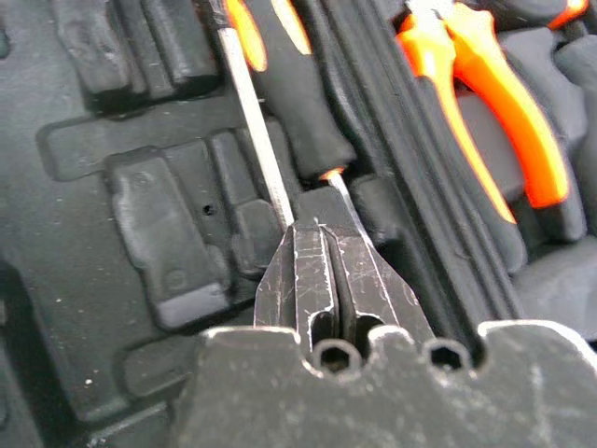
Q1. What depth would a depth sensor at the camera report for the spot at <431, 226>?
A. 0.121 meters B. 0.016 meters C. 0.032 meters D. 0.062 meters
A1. A.

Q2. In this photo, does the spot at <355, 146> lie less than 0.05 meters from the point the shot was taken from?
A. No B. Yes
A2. A.

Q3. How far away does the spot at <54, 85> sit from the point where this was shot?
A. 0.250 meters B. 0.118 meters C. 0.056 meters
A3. B.

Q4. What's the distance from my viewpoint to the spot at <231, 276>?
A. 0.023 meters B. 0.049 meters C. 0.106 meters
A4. C.

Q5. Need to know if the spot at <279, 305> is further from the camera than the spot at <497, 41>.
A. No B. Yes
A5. A.

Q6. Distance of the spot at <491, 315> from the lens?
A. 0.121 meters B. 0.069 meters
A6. A.

